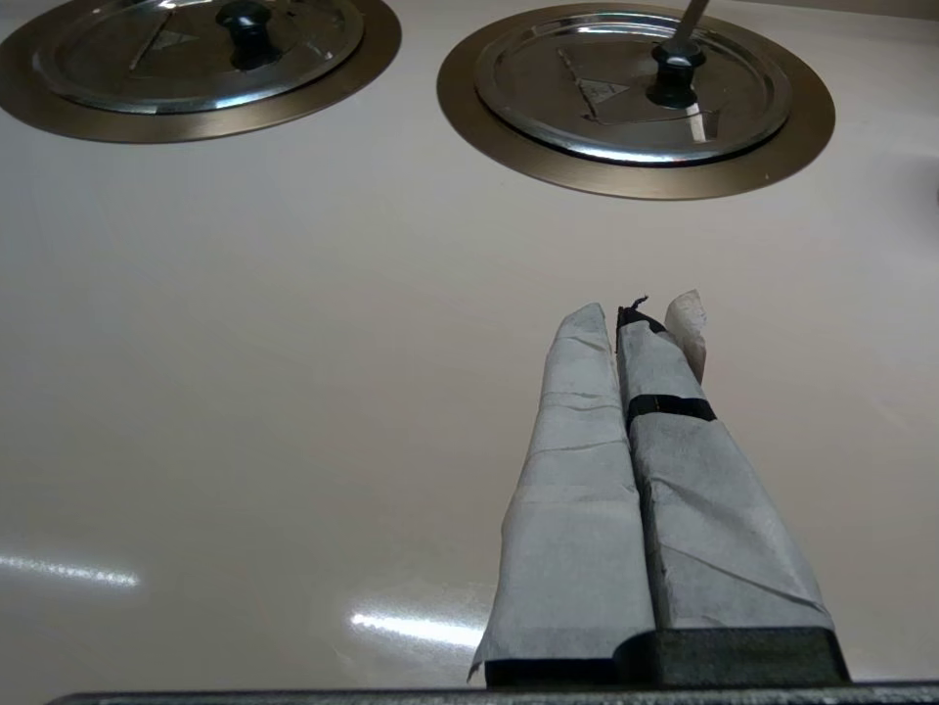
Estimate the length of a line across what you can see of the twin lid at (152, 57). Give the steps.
Physical size ≈ 21.7 cm
Edge pixels: (34, 57), (348, 57)
Size in the image = 348 - 34 = 314 px
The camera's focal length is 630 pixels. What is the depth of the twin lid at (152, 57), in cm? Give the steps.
Distance from the camera = focal length * physical size / size in the image = 630 * 21.7 / 314 = 43.5 cm
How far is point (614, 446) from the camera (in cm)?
9.3
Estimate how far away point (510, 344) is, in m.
0.297
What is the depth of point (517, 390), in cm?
28.0
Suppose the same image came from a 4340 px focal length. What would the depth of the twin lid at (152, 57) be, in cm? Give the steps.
Distance from the camera = focal length * physical size / size in the image = 4340 * 21.7 / 314 = 299.9 cm
